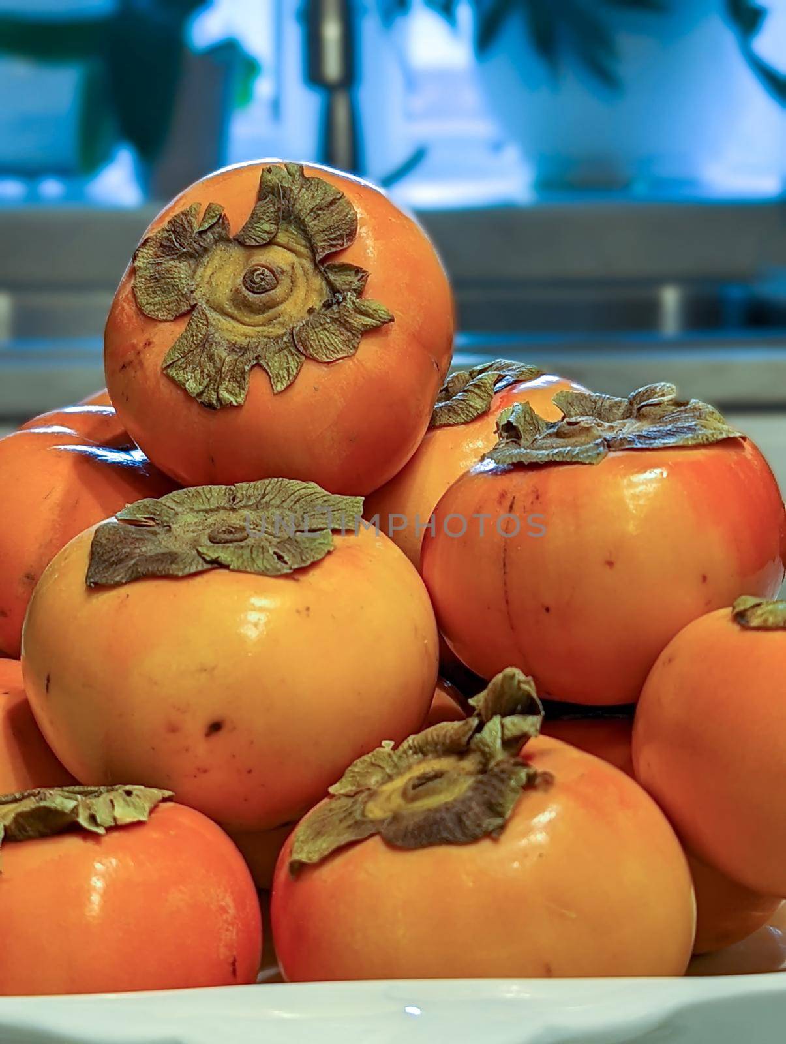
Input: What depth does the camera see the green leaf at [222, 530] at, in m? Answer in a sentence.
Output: From the viewpoint of this photo, the green leaf at [222, 530] is 0.370 metres away.
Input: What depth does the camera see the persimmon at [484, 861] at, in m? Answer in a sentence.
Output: From the viewpoint of this photo, the persimmon at [484, 861] is 0.316 metres away.
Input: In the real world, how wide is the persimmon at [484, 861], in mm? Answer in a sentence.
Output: From the image, the width of the persimmon at [484, 861] is estimated at 69 millimetres.
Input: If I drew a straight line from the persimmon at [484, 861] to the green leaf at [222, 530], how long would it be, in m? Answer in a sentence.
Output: The vector from the persimmon at [484, 861] to the green leaf at [222, 530] has a length of 0.091 metres.
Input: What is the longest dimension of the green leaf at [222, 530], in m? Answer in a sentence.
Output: The length of the green leaf at [222, 530] is about 0.054 metres.
